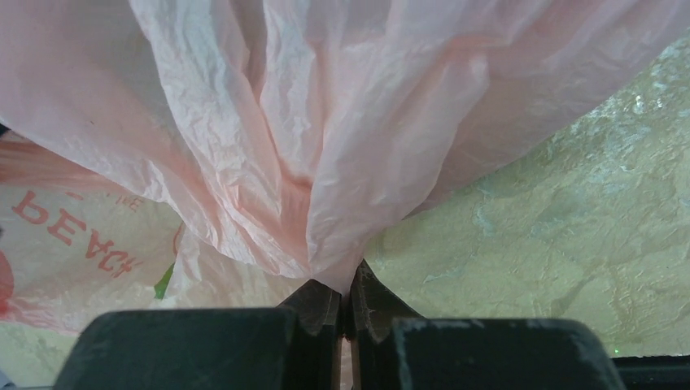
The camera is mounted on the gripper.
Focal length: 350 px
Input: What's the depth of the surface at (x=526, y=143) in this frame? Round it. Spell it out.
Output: Six inches.
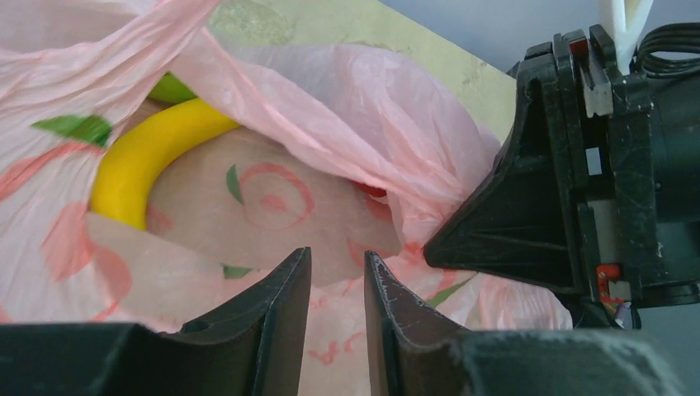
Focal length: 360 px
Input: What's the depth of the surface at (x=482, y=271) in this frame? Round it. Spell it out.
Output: Seven inches.
